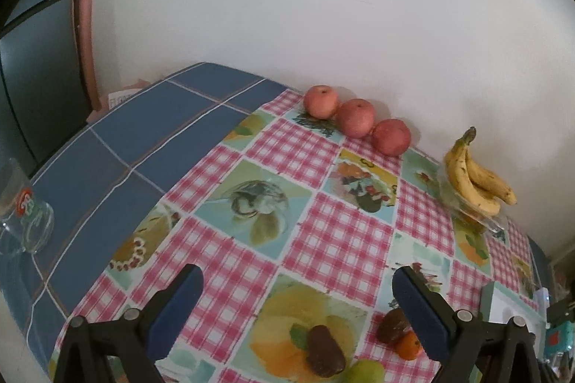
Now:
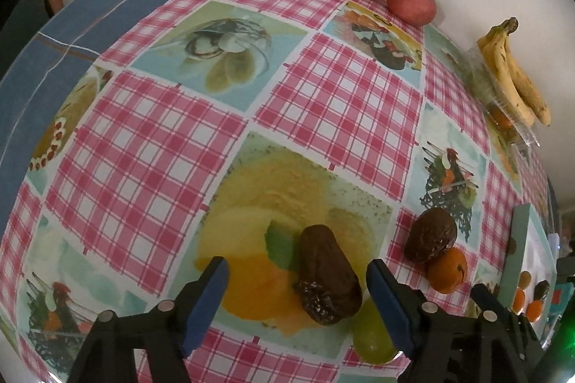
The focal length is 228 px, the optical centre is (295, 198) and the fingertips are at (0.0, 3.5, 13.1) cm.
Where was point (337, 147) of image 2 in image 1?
[331, 279]
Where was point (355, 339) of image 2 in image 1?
out of view
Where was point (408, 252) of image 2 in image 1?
[379, 337]
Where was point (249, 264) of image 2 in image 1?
[280, 346]
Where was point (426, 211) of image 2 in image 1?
[391, 310]
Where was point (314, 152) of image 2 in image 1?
[317, 283]
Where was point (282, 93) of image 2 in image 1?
[297, 245]
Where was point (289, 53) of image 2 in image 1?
[300, 213]
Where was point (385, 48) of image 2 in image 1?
[366, 194]
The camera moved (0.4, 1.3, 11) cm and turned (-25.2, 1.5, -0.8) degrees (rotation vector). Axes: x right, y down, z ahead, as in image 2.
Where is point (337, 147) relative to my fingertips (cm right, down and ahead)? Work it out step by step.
Same point in image 1: (331, 279)
Lens distortion: too large to triangulate
Depth by eye ≈ 15.1 cm
Right of the camera ≈ 2.9 cm
Down from the camera ≈ -3.5 cm
Offset = (right, down, depth) - fingertips = (2.9, -3.5, 15.1) - (0.0, 3.5, 13.1) = (2.9, -7.0, 2.0) cm
If I closed now, would that point be between the fingertips? no
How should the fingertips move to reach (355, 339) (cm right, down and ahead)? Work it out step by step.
Same point in image 1: out of view, so can't triangulate
Depth by eye ≈ 11.1 cm
Right of the camera ≈ 3.4 cm
Down from the camera ≈ 8.2 cm
Offset = (right, down, depth) - fingertips = (3.4, 8.2, 11.1) - (0.0, 3.5, 13.1) = (3.4, 4.7, -2.0) cm
If I closed now, would that point be between the fingertips? no
